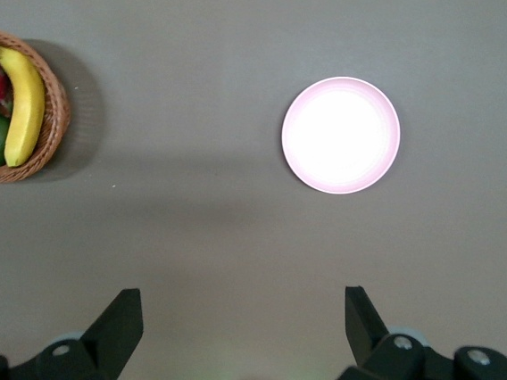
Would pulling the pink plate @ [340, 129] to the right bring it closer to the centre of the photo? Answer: No.
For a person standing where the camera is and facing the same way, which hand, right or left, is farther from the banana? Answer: Right.
